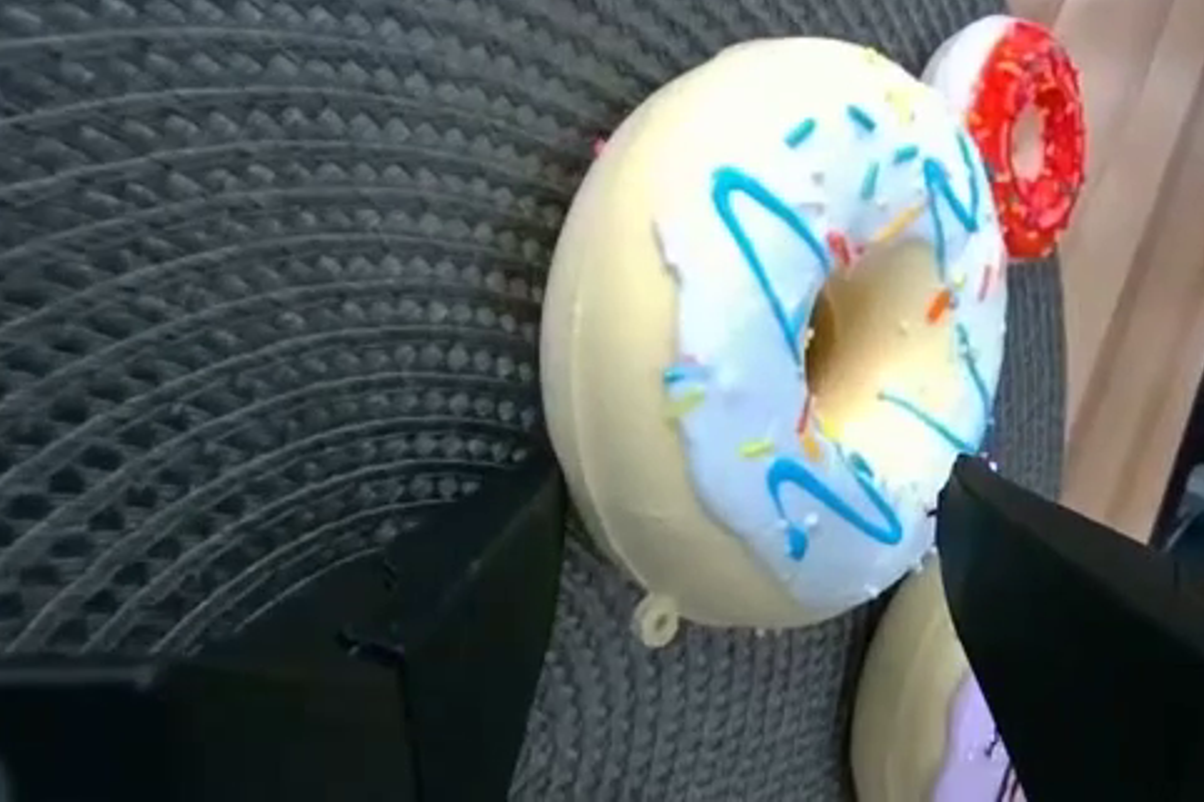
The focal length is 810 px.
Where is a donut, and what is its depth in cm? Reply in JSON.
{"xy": [775, 316], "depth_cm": 10.0}
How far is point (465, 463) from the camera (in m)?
0.11
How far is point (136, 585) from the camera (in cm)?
8.2
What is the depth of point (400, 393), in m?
0.10
